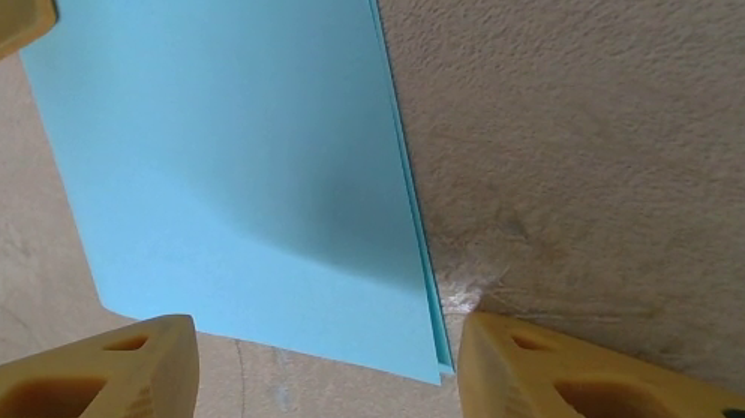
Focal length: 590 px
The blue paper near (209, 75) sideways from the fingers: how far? 2.2 centimeters to the left
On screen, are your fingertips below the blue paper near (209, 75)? Yes
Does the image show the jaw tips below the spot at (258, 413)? No
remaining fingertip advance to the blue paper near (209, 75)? About 3.0 centimeters
